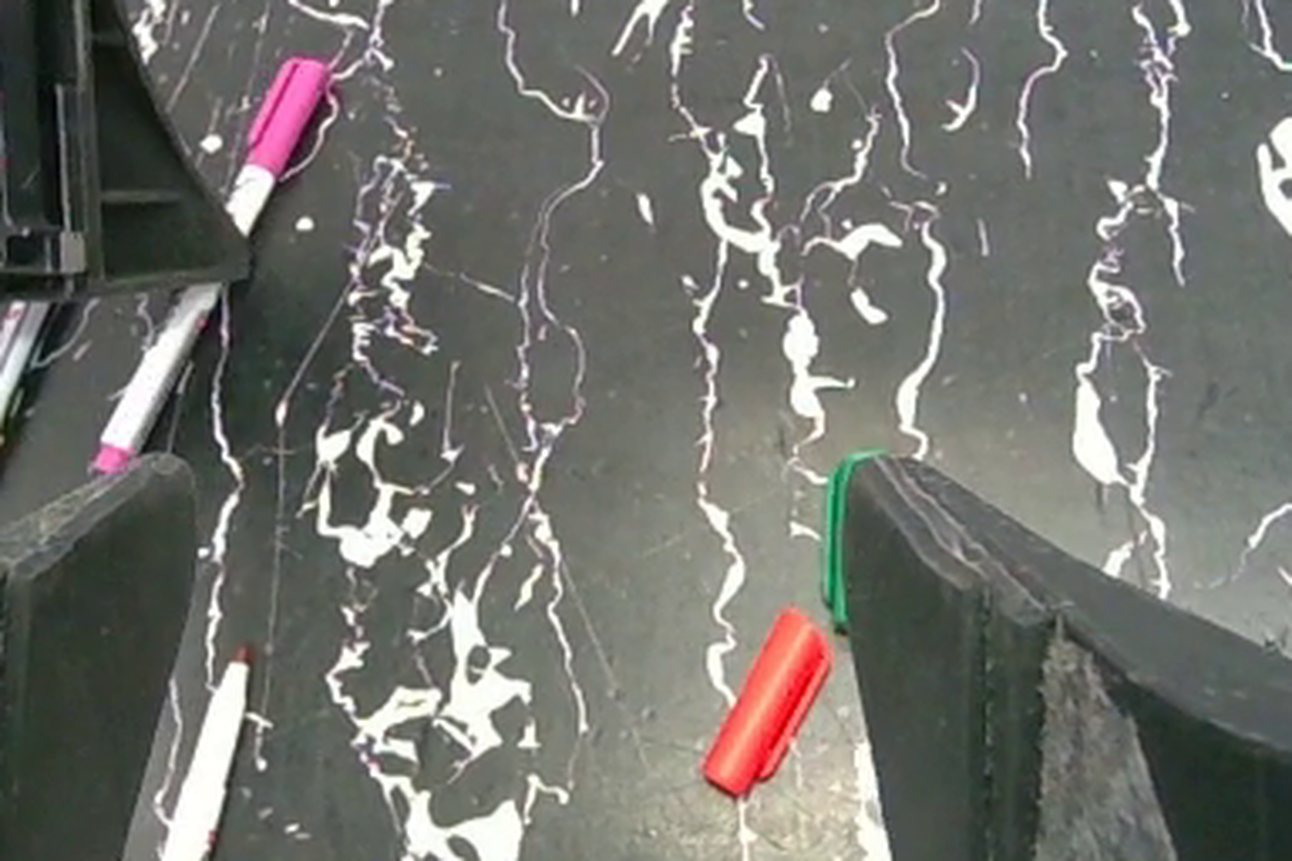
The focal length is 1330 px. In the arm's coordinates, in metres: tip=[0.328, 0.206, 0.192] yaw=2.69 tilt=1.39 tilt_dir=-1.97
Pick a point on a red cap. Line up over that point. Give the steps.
Red cap: at (768, 701)
Spot straight below the gripper: (718, 763)
Offset right in the picture ≈ 0.012 m
Offset up in the picture ≈ 0.012 m
Picture right, in the arm's axes = (cos(yaw), sin(yaw)) = (cos(2.69), sin(2.69)) = (-0.900, 0.436)
Picture up, in the arm's axes = (-sin(yaw), cos(yaw)) = (-0.436, -0.900)
Move = offset right × picture right + offset up × picture up = 0.012 × (-0.900, 0.436) + 0.012 × (-0.436, -0.900) = (-0.016, -0.006) m
New position = tip + move = (0.328, 0.206) + (-0.016, -0.006) = (0.312, 0.200) m
Distance to move = √((-0.016)² + (-0.006)²) = 0.017 m
Already lined up (within 0.02 m)? 0.017 < 0.02, so yes
